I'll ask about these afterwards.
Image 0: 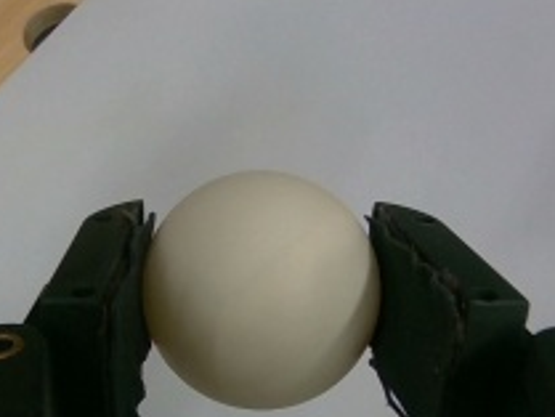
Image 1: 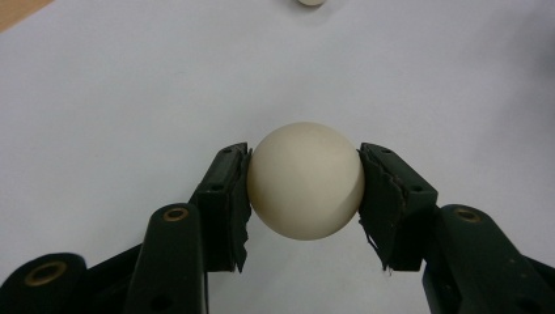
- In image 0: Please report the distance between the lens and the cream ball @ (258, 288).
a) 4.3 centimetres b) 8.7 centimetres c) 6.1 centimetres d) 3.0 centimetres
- b
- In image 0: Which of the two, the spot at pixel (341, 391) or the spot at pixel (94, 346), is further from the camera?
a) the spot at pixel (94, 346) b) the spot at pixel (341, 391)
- b
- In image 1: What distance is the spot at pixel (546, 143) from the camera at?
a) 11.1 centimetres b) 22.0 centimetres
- b
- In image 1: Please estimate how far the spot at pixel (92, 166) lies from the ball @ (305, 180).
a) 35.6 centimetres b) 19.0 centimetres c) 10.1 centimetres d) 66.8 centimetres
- b
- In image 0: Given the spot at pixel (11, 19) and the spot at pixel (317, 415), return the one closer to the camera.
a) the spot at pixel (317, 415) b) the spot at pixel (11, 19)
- a
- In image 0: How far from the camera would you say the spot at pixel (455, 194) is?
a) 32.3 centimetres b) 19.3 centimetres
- a
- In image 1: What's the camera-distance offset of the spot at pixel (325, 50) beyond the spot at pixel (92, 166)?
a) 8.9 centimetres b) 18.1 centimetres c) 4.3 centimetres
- c
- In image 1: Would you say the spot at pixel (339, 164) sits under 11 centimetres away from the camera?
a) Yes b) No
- a
